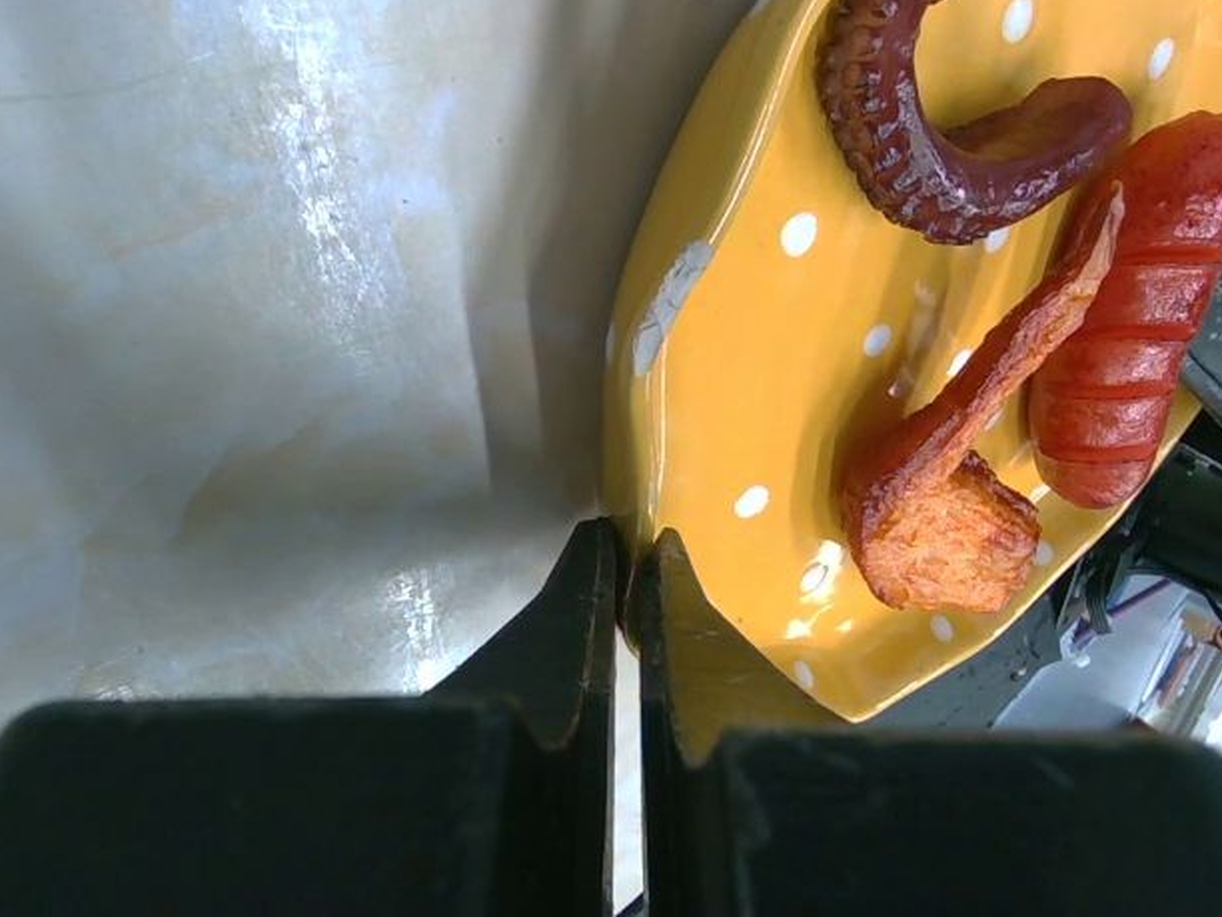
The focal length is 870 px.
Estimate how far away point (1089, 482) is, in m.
0.21
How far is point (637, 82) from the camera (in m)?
0.12
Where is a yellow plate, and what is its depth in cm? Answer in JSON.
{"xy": [795, 312], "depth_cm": 15.6}
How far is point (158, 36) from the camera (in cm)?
8.0
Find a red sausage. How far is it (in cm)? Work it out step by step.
Position in the image: (1101, 388)
Endpoints: (1057, 493), (1194, 113)
Apparent size = √((1194 - 1057)² + (493 - 113)²) = 404 px
True size ≈ 9.1 cm
Distance = focal length · true size / apparent size = 870 · 9.1 / 404 = 19.6 cm
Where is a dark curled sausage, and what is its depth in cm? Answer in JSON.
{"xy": [955, 182], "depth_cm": 13.6}
